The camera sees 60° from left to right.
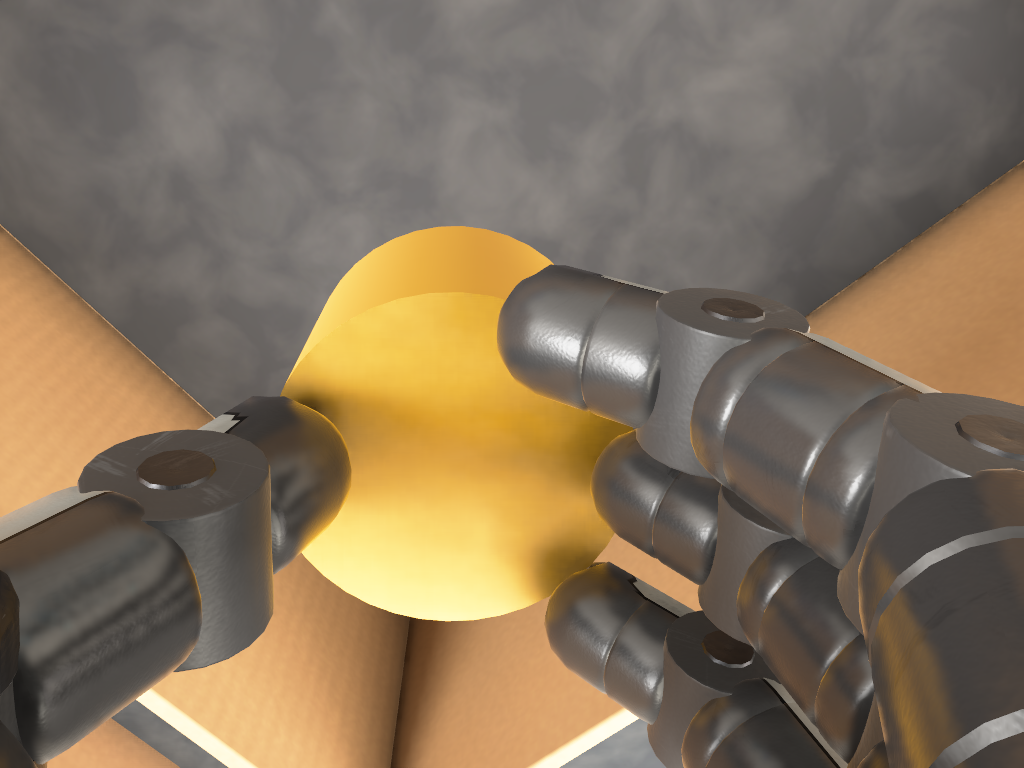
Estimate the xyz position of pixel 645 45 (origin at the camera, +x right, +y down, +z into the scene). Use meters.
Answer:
(0.073, -0.185, 0.483)

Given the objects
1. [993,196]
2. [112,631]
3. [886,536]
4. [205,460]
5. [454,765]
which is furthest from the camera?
[993,196]

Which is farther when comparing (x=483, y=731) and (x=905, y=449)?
(x=483, y=731)

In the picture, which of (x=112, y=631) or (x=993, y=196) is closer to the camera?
(x=112, y=631)

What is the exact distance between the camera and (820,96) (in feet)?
1.628

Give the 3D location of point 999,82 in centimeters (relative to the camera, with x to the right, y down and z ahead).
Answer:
(27.4, -16.9, 49.5)

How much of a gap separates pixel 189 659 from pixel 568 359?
6.9 cm

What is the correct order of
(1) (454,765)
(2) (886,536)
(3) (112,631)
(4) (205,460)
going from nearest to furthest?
(2) (886,536) < (3) (112,631) < (4) (205,460) < (1) (454,765)

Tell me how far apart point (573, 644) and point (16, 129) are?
0.481 metres

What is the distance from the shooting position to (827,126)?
503 millimetres

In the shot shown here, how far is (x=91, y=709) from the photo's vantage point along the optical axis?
105mm

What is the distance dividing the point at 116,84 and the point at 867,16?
41.3 cm

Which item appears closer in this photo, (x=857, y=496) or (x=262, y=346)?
(x=857, y=496)

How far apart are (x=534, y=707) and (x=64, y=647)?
0.385 meters

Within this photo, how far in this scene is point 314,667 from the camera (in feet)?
1.647

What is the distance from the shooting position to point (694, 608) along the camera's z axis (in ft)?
1.402

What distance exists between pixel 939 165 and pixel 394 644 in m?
0.448

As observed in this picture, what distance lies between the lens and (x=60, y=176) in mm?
506

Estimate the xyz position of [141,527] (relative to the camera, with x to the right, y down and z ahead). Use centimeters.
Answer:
(-4.8, 1.8, 11.4)

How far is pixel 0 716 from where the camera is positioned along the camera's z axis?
9.5cm

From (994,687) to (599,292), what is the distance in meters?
0.079

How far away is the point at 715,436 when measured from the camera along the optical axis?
0.113 m

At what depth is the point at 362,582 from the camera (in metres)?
0.177
